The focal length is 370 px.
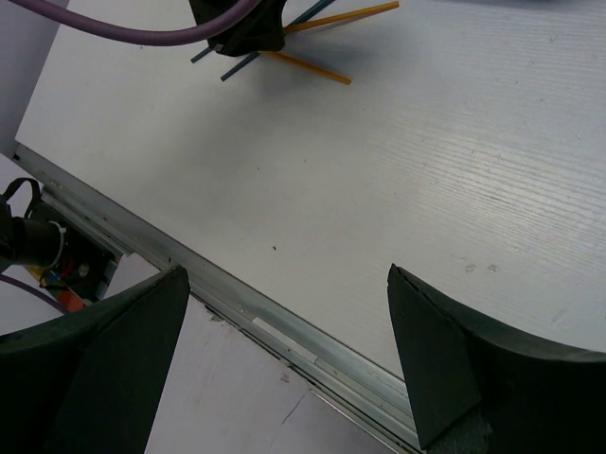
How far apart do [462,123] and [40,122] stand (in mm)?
669

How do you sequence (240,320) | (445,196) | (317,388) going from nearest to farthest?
(445,196) → (317,388) → (240,320)

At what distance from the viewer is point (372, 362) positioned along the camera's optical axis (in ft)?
0.98

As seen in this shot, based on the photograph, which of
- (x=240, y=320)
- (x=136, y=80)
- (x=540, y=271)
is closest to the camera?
(x=540, y=271)

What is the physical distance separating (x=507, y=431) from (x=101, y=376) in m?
0.09

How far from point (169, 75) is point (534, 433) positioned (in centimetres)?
52.4

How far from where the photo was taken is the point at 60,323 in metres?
0.09

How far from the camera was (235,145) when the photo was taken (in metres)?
0.41

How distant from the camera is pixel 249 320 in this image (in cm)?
36.5

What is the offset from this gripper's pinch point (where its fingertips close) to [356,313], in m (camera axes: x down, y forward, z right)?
(0.051, 0.162, 0.051)

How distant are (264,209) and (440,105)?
18.6 centimetres

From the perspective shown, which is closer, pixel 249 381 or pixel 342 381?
pixel 342 381

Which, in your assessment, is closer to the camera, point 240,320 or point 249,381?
point 249,381

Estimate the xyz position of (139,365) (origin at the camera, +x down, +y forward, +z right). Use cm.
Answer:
(3.8, 10.4, -4.6)

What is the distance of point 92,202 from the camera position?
1.705 feet

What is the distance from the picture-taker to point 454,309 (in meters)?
0.10

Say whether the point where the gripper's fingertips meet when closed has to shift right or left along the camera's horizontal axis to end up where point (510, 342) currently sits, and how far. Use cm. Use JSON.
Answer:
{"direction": "right", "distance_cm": 4.9}

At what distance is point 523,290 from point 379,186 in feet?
0.44

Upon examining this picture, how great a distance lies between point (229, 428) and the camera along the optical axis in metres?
0.35

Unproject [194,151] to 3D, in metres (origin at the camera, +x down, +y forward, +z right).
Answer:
(-0.095, 0.433, -0.127)

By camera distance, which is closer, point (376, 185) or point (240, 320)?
point (376, 185)

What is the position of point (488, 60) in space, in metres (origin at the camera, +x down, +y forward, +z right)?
(-0.138, 0.293, 0.148)

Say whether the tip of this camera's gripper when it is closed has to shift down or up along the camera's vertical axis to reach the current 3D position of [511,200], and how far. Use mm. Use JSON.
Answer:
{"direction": "up", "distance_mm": 40}

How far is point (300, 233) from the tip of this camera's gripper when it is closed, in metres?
0.20

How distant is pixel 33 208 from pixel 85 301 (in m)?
0.19

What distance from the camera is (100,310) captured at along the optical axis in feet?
0.31

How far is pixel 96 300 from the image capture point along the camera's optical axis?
0.48m
